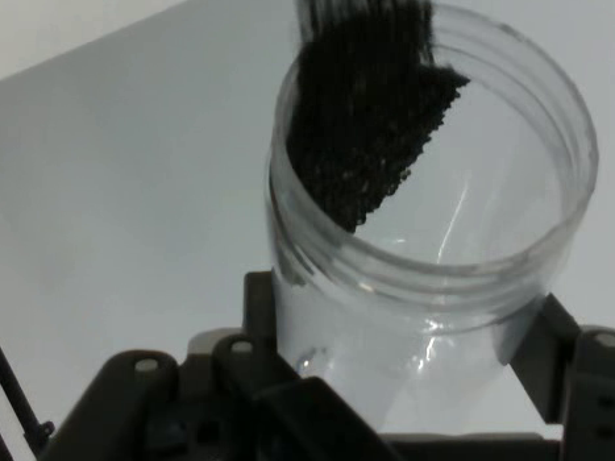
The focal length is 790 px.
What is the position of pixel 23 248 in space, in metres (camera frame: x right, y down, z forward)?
(-0.387, 0.024, 1.073)

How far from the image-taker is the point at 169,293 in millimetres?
1066

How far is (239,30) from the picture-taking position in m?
1.003

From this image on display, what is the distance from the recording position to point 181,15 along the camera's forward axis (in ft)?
3.318

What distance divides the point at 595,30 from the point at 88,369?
782mm

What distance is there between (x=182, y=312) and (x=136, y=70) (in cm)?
32.8

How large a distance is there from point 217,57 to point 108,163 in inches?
8.04

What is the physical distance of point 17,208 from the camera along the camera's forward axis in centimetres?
106.5

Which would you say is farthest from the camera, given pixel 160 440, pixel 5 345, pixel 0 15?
pixel 5 345

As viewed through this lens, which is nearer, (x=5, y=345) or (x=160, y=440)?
(x=160, y=440)

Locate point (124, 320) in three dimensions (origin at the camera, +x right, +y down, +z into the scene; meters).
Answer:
(-0.249, 0.123, 1.077)

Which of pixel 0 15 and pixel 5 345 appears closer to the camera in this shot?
pixel 0 15

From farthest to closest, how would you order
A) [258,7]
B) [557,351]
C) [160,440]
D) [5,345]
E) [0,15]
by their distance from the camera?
[5,345] > [258,7] > [0,15] > [557,351] > [160,440]

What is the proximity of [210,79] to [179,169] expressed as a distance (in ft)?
0.407

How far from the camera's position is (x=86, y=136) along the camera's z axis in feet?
3.429

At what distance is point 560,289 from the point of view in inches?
40.28

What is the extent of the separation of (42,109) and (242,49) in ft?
0.921

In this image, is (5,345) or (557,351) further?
(5,345)

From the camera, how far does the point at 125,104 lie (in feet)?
3.398

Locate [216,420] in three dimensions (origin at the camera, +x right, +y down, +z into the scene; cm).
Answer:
(-1.5, 3.2, 13.5)

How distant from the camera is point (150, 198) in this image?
3.447ft

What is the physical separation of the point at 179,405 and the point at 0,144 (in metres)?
1.008

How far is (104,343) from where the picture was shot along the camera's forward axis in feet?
3.555
